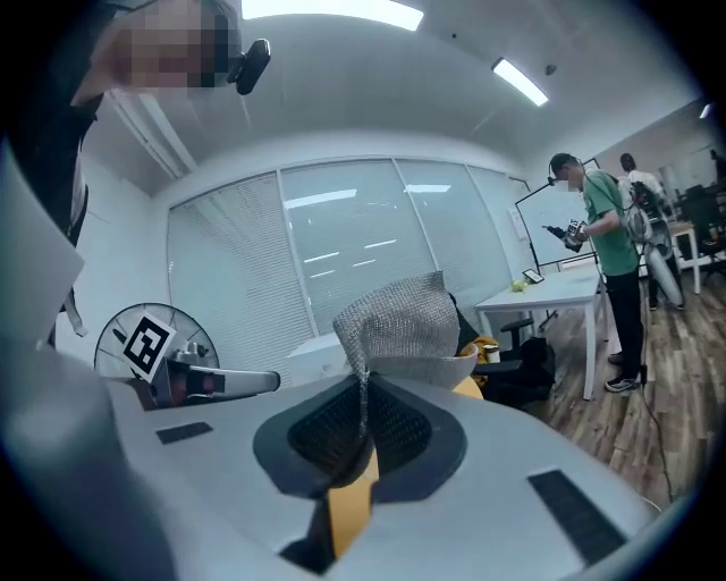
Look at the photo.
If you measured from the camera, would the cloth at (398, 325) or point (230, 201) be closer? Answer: the cloth at (398, 325)
